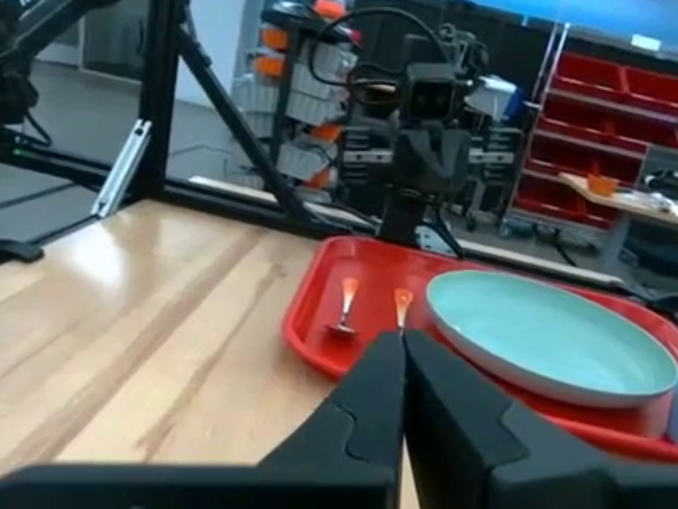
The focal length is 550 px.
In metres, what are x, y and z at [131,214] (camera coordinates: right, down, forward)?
(-0.260, -0.050, 0.688)

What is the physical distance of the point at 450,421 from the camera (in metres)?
0.071

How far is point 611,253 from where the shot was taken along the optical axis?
2.987 metres

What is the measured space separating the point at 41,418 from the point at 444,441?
32.5 centimetres

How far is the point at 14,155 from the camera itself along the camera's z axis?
0.774 meters

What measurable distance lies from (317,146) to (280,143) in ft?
0.974

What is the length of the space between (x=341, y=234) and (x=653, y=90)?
3890 mm

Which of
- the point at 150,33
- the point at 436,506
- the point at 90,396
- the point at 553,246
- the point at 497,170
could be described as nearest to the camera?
the point at 436,506

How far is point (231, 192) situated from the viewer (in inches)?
31.42

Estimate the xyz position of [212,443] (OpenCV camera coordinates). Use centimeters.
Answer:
(-7.8, 11.7, 33.8)

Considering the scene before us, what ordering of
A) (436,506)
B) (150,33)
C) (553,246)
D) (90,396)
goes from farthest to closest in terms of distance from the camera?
1. (553,246)
2. (150,33)
3. (90,396)
4. (436,506)

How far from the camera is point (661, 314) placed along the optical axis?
2.301ft

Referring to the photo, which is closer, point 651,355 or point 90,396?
point 90,396

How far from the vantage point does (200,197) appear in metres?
0.764

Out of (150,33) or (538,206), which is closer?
(150,33)

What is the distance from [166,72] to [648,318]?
2.242 feet

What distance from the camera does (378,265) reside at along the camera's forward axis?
700 millimetres

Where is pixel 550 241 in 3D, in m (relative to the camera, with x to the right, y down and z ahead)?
(1.684, -0.100, 4.363)

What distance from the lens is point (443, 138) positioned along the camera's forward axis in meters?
0.521

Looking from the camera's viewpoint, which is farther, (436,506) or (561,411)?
(561,411)

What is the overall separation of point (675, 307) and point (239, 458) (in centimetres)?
63.0

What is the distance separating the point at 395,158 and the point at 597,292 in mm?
381

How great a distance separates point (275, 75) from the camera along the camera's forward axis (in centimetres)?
271.2
